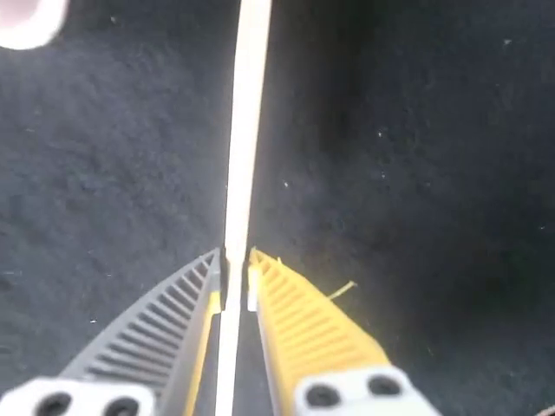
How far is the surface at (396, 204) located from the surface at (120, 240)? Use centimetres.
11.9
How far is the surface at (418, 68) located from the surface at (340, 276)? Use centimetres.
8.8
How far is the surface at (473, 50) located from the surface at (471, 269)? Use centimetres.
8.6
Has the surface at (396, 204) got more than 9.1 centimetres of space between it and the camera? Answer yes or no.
Yes
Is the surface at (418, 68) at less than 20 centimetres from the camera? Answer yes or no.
Yes
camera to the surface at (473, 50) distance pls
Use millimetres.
141
